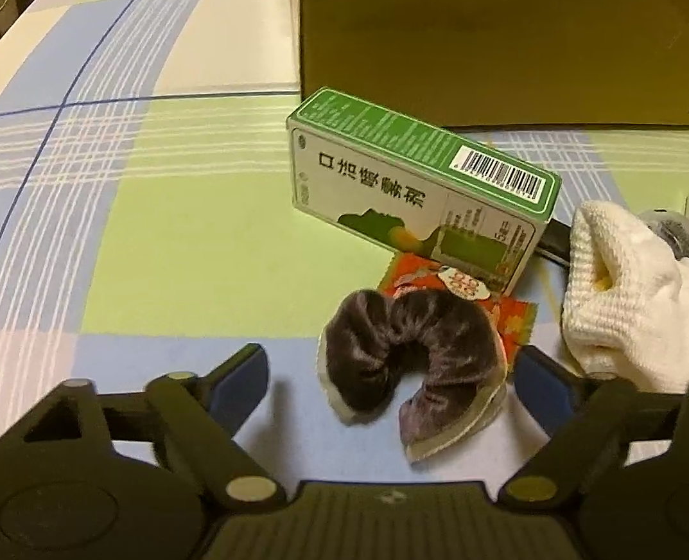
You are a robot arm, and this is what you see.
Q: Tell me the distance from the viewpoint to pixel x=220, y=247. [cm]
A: Roughly 22.3 centimetres.
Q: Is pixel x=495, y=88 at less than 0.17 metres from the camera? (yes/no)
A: no
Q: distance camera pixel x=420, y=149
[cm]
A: About 18.3 centimetres.
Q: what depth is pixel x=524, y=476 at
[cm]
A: It's about 6.5 centimetres away.
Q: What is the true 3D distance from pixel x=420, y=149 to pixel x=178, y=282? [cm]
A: The distance is about 12.2 centimetres.
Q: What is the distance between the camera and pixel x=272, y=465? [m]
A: 0.169 metres, roughly.
